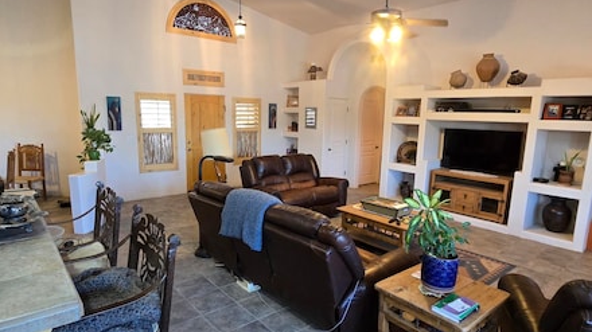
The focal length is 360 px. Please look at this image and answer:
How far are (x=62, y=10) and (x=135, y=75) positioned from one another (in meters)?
1.45

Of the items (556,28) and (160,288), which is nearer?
(160,288)

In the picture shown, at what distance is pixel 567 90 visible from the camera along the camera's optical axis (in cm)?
411

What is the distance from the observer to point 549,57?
4.67 metres

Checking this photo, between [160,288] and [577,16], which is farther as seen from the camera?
[577,16]

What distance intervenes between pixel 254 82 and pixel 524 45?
4677 millimetres

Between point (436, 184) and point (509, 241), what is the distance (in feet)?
4.28

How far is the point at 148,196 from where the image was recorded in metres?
6.39

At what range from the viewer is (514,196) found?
4611mm

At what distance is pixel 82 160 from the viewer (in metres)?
4.84

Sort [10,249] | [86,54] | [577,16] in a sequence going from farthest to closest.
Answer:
[86,54] → [577,16] → [10,249]

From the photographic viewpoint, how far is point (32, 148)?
581 cm

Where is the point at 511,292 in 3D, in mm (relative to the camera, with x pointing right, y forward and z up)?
(1286, 2128, -756)

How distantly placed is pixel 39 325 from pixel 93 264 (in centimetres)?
108

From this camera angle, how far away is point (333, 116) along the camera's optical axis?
7.24 meters

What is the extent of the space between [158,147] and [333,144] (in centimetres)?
338

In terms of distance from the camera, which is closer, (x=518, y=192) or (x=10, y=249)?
(x=10, y=249)

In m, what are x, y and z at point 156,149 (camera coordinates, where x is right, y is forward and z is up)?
(-2.51, 6.33, 0.29)

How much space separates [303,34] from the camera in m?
7.94

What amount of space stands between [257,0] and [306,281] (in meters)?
5.89

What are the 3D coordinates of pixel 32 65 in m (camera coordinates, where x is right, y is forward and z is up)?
(-4.41, 5.90, 1.69)

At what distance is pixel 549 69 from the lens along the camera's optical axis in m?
4.67

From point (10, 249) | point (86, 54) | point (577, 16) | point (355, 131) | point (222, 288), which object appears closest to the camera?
point (10, 249)
